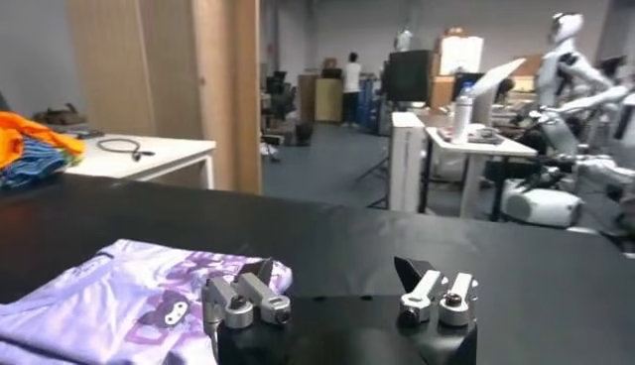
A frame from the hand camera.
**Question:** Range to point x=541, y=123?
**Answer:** 2.29 metres

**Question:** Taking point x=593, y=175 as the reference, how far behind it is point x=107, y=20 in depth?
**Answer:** 0.80 metres

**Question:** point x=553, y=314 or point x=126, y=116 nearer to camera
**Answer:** Point x=553, y=314

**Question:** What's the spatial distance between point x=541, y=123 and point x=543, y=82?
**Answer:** 0.34 metres

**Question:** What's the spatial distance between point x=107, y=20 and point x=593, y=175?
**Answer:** 2.87 metres

